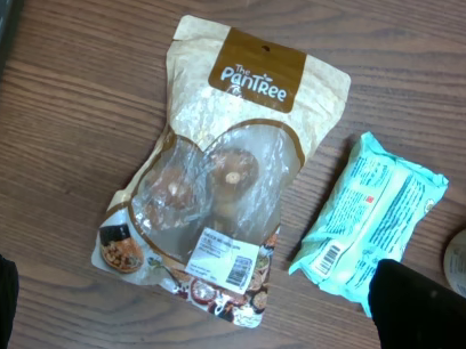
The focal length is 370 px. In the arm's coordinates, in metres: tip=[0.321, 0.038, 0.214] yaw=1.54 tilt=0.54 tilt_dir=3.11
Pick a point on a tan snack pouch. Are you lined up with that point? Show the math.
Tan snack pouch: pixel (186, 236)
Spot straight below the gripper: (188, 209)
Gap right in the image: about -0.001 m
Gap up in the image: about -0.021 m
Image right, in the arm's axes = (cos(yaw), sin(yaw)) = (cos(1.54), sin(1.54)) = (0.031, 1.000)
Image up, in the arm's axes = (-sin(yaw), cos(yaw)) = (-1.000, 0.031)
Move = gap right * image right + gap up * image up = -0.001 * (0.031, 1.000) + (-0.021) * (-1.000, 0.031) = (0.021, -0.002) m
Target = tip + move = (0.321, 0.038) + (0.021, -0.002) = (0.342, 0.036) m
Distance to move = sqrt(0.021^2 + (-0.002)^2) = 0.021 m
Lined up (within 0.02 m)? 0.021 >= 0.02, so no
